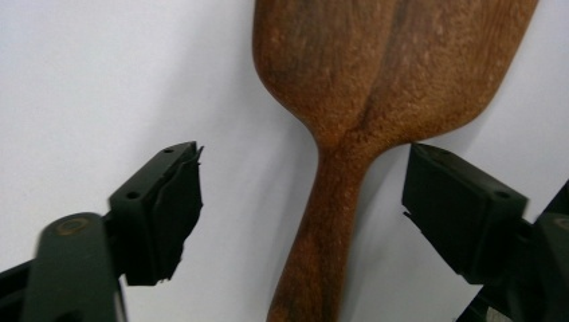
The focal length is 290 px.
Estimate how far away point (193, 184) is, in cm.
9.5
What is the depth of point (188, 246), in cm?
14.8
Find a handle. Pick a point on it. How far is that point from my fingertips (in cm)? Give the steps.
Where the fingertips would meet: at (310, 166), depth ≈ 11.2 cm
Handle: at (306, 298), depth ≈ 11.5 cm
Ahead = object depth - fingertip depth = 11.5 - 11.2 = 0.3 cm
Right of the fingertips ≈ -0.1 cm
Down from the fingertips ≈ 5.2 cm
Straight-line distance = √(ahead² + right² + down²) = √(0.3² + (-0.1)² + 5.2²) = 5.2 cm
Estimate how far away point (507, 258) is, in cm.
7.0
